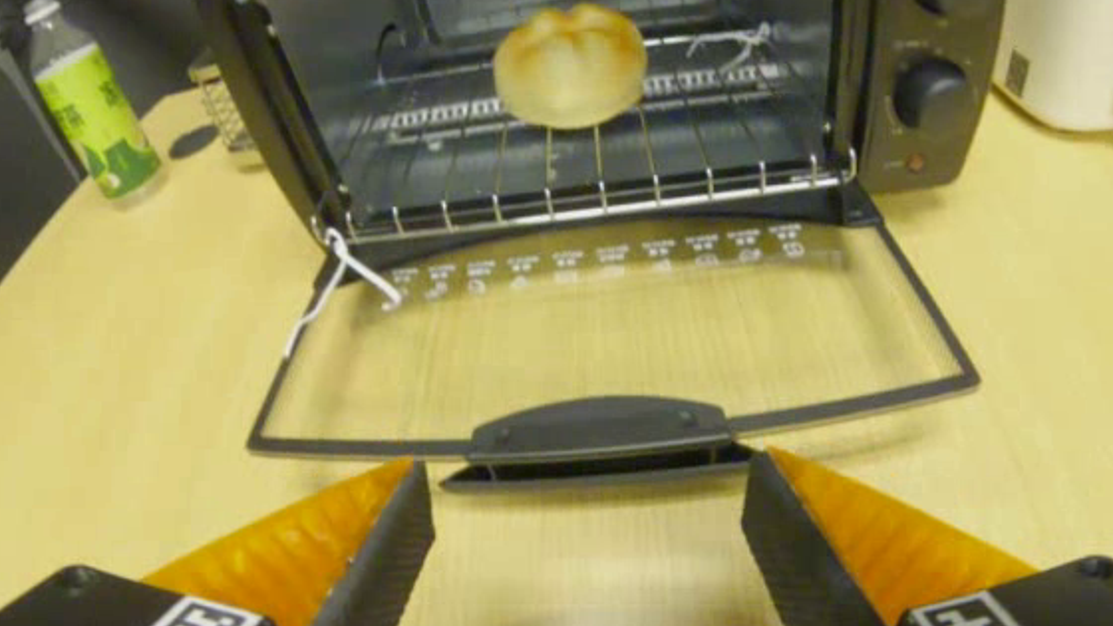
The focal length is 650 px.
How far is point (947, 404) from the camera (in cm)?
21.7
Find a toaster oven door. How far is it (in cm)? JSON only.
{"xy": [613, 336], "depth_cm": 27.0}
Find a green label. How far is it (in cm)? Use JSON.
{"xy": [92, 98], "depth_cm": 36.9}
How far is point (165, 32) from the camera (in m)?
0.59
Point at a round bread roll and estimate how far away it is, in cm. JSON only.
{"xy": [569, 64], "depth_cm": 26.3}
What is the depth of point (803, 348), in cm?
25.1
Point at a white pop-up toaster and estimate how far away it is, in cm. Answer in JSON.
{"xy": [1090, 8], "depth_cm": 26.6}
